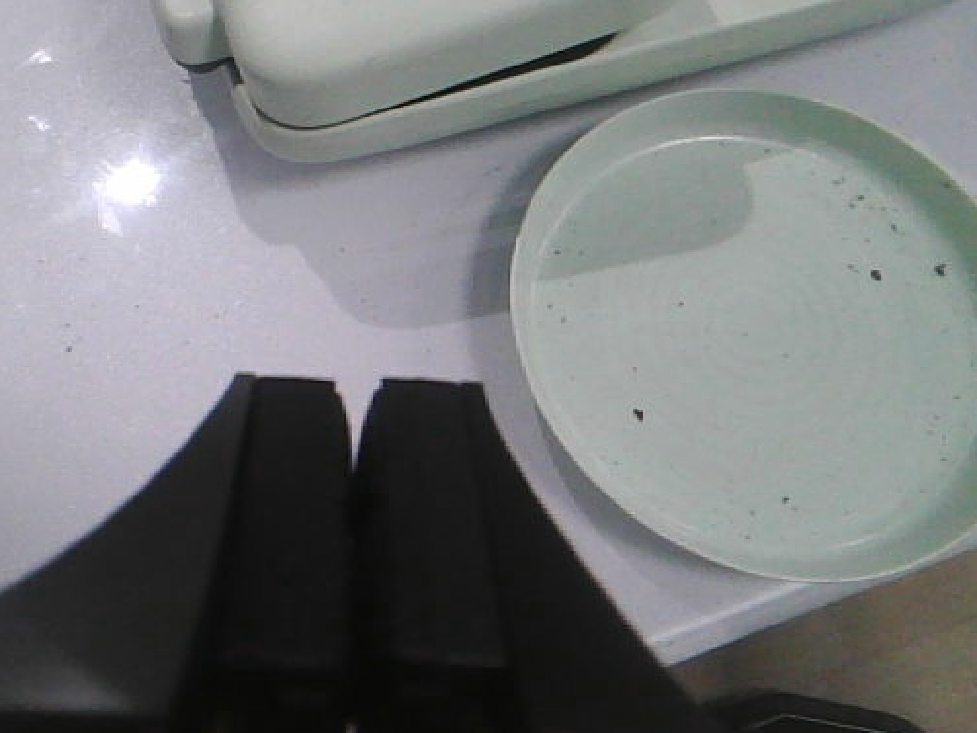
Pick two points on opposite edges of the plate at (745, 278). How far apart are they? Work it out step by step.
Real size ≈ 18.1 cm
Edges: (747, 92), (747, 569)
Size in the image = 569 - 92 = 477 px
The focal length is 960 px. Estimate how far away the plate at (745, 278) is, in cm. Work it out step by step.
Distance from the camera = focal length · real size / size in the image = 960 · 18.1 / 477 = 36.4 cm
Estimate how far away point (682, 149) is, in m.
0.390
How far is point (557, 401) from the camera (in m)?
0.348
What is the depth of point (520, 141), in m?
0.398
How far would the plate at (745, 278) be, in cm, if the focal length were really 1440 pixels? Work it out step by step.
Distance from the camera = focal length · real size / size in the image = 1440 · 18.1 / 477 = 54.6 cm
